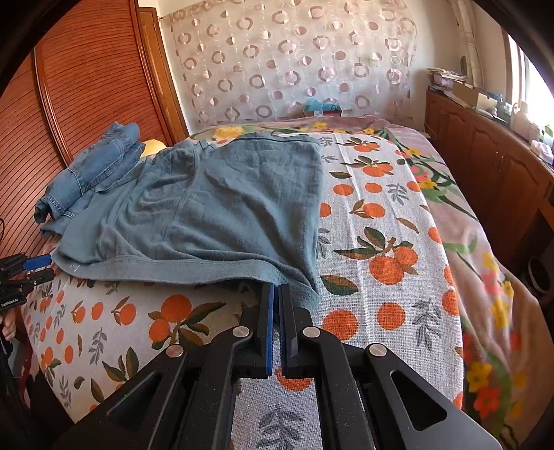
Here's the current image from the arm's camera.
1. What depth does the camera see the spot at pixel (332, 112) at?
Approximately 1.580 m.
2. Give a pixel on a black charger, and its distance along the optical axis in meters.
No black charger in view.
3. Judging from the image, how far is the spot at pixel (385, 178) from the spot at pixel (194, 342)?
Approximately 0.250 m.
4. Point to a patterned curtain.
(287, 59)
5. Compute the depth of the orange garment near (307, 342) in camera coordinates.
Can't see any orange garment.
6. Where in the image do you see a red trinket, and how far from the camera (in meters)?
No red trinket in view.
